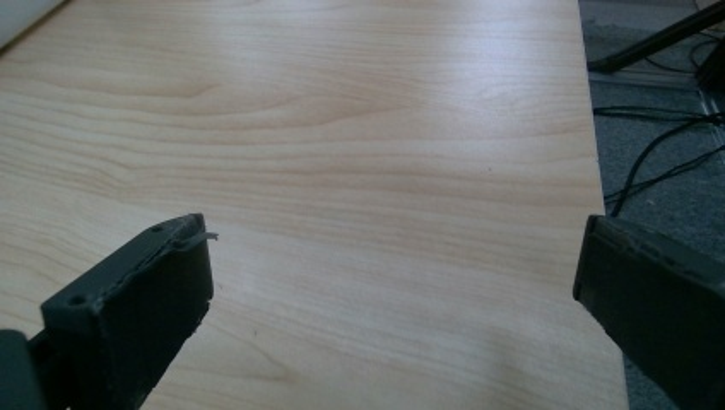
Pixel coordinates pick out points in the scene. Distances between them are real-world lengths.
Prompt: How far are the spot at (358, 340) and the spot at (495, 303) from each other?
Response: roughly 0.049 m

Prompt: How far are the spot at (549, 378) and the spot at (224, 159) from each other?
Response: roughly 0.156 m

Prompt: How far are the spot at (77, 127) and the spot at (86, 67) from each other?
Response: roughly 0.059 m

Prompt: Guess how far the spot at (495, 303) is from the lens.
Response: It's roughly 0.128 m from the lens.

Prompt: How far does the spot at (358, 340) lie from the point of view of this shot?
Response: Roughly 0.123 m.

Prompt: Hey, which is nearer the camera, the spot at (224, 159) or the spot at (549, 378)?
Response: the spot at (549, 378)

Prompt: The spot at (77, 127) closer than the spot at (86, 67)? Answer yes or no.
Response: Yes

